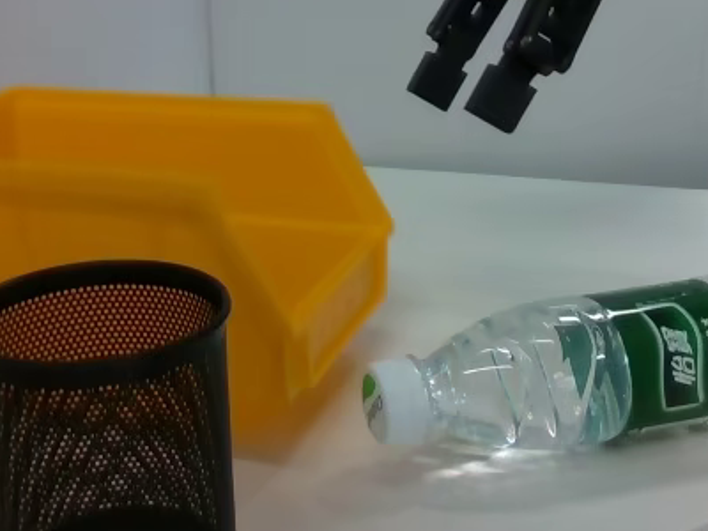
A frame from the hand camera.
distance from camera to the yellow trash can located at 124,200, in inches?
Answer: 16.7 inches.
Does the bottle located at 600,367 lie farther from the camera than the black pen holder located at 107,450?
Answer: Yep.
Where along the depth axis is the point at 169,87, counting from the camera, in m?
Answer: 0.810 meters.
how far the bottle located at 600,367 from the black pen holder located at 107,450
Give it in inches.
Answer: 8.1 inches.
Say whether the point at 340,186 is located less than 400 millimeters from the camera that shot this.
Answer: Nope.
